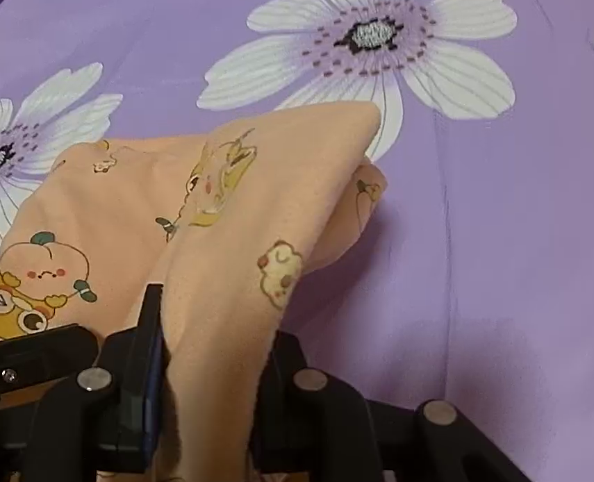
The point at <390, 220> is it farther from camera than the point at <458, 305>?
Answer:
Yep
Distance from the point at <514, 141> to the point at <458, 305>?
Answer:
It comes to 104 mm.
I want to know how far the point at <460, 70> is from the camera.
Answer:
The depth is 250 mm.
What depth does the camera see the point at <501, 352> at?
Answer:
It's about 160 mm away.
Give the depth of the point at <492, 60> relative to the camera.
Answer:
About 250 mm.
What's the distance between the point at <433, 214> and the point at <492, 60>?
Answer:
I'd say 134 mm.
